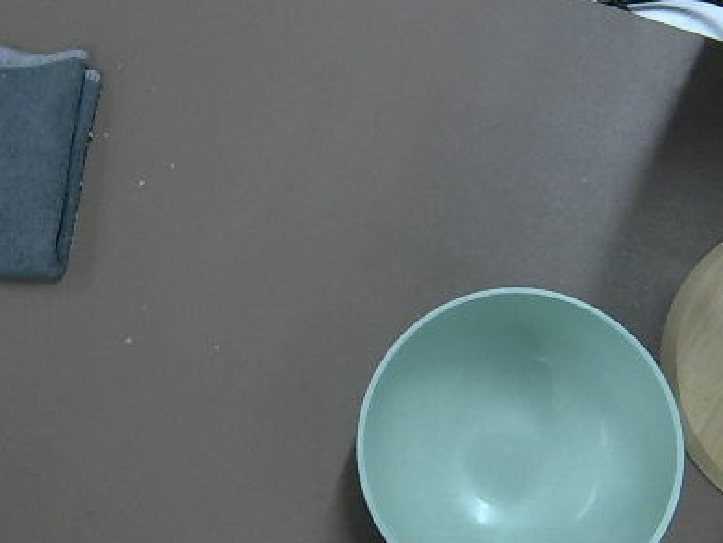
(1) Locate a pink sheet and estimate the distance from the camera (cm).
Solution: not found
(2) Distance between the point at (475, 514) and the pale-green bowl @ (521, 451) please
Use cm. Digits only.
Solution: 3.7
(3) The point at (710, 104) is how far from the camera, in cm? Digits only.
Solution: 43.5
